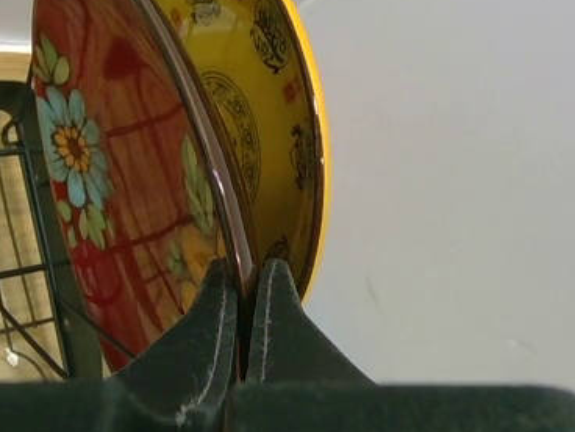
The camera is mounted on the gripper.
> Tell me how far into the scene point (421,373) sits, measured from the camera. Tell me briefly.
Looks like 0.498 meters.
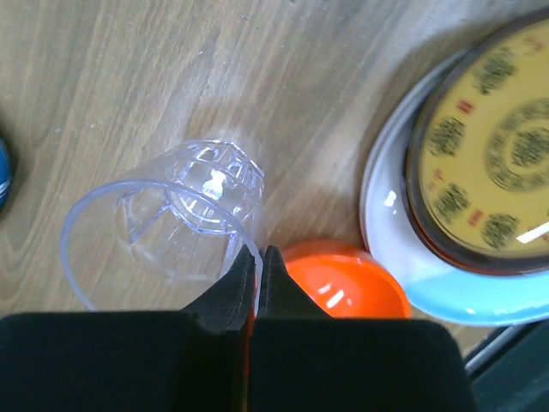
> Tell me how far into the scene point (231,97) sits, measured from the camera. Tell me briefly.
Looks like 0.216 meters.
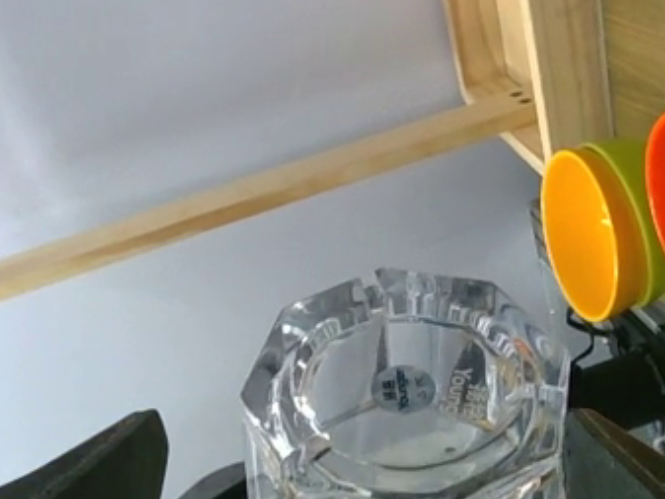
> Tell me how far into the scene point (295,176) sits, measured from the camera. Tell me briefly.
Looks like 0.668 meters.
